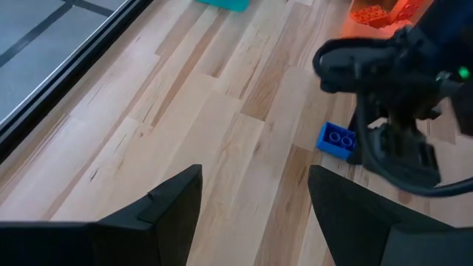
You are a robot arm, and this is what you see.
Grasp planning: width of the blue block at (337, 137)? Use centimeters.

4.6 cm

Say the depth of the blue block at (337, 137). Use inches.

12.1 in

